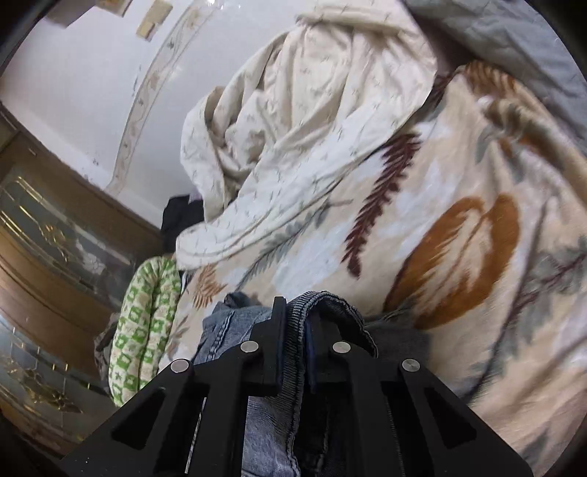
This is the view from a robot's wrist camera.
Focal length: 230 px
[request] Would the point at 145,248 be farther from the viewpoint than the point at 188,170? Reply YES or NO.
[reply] YES
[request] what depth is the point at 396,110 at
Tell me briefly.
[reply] The point at 396,110 sits about 24.9 cm away.
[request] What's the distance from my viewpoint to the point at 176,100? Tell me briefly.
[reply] Depth: 64.6 cm.
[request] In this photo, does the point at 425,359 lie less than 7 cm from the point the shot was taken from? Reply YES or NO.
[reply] NO
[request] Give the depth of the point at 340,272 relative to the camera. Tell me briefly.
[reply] That's 25.2 cm.
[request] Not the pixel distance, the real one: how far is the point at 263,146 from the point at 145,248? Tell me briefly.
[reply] Around 111.5 cm, point to point.
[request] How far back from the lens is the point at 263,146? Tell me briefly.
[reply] About 44.5 cm.
